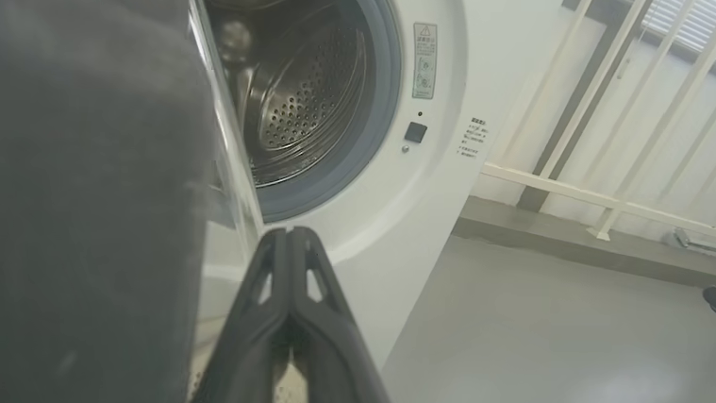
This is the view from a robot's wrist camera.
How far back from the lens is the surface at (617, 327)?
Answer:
It's about 144.0 cm away.
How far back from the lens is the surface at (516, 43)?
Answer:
It's about 52.5 cm away.
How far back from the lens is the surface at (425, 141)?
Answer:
It's about 56.9 cm away.
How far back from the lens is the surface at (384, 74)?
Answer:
It's about 51.8 cm away.
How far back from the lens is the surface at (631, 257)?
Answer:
It's about 184.9 cm away.
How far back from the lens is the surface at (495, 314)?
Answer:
It's about 124.4 cm away.
